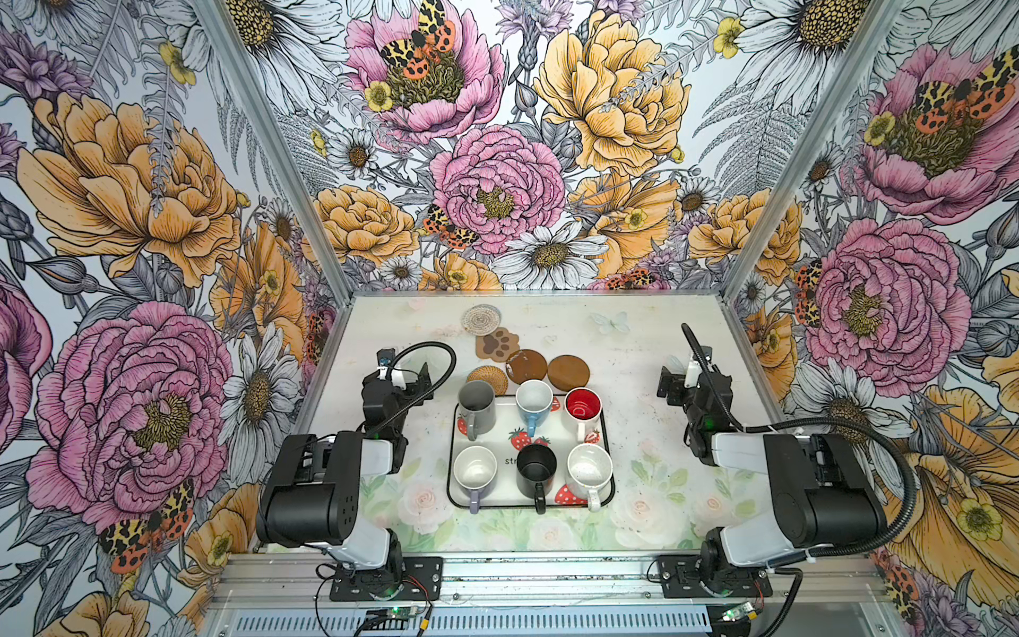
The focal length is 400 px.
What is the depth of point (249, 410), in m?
0.841
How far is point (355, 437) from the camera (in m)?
0.511
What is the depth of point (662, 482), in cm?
87.5
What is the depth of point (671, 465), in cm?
89.9
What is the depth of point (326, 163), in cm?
97.1
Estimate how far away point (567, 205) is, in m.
1.058
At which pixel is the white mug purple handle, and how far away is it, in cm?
(475, 468), 87.5 cm
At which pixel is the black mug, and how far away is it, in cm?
(537, 464), 87.9 cm
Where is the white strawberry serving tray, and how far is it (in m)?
(557, 430), 0.951 m
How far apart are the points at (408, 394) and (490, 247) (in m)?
0.508
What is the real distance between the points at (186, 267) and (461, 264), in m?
0.657
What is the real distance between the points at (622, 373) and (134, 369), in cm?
96.0
